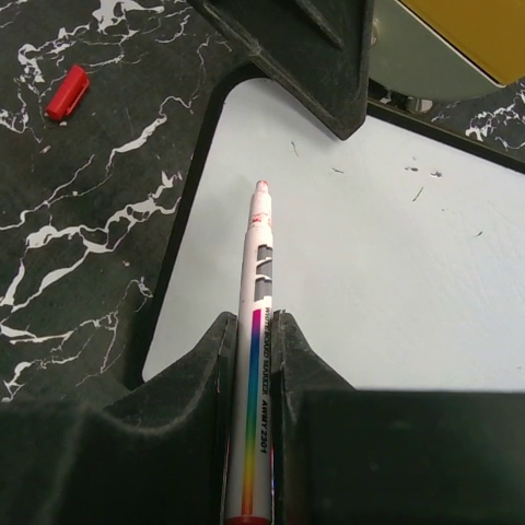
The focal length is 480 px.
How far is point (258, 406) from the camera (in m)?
0.115
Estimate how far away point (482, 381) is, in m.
0.306
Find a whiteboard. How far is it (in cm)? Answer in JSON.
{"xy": [470, 281], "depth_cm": 25.4}
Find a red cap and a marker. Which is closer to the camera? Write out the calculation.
Red cap: pixel (65, 101), depth ~ 33.2 cm
Marker: pixel (248, 502), depth ~ 9.7 cm
Depths: 9.7 < 33.2
Closer to the camera: marker
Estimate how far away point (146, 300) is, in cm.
32.9
